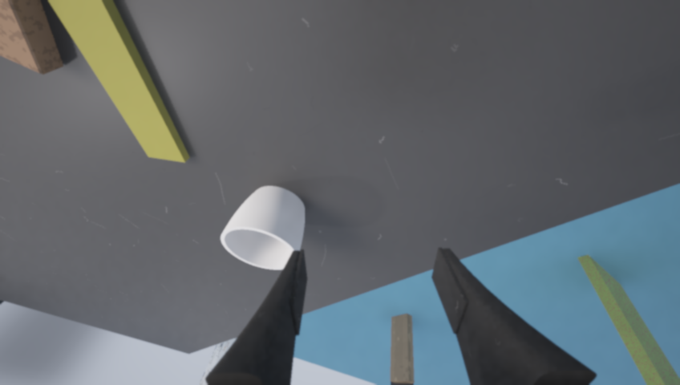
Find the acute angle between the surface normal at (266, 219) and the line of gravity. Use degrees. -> 87
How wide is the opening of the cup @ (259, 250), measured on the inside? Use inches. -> 2.0
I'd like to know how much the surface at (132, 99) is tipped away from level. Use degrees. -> 0
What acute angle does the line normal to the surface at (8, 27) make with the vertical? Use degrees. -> 0
